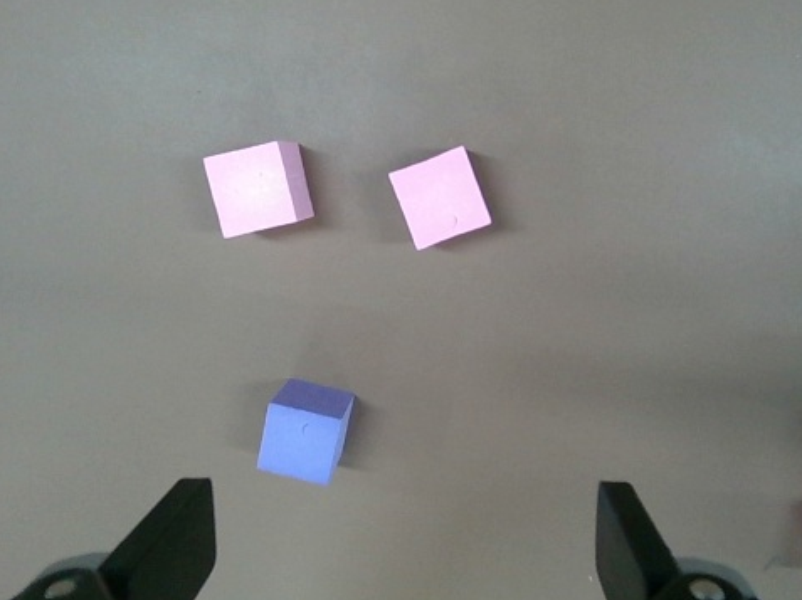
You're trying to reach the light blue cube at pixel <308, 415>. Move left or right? left
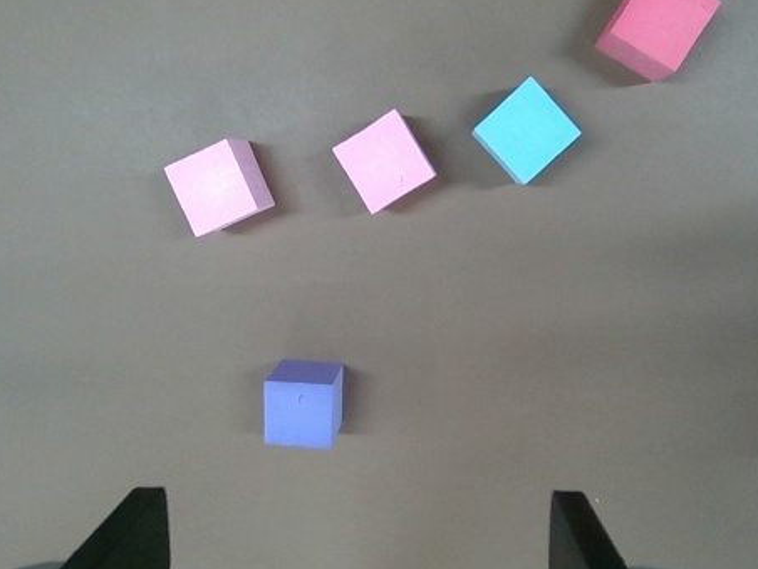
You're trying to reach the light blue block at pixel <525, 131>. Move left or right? right
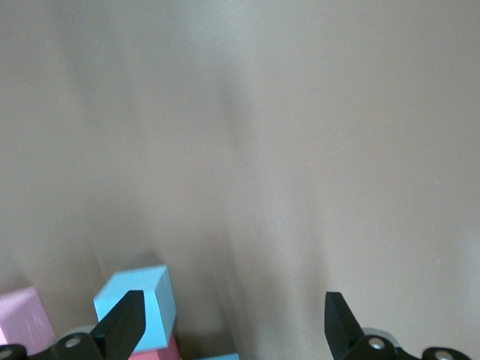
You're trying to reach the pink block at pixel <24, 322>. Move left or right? left
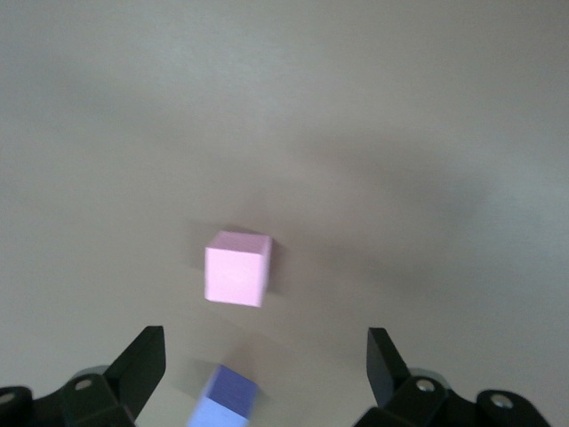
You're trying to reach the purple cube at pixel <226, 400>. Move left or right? left
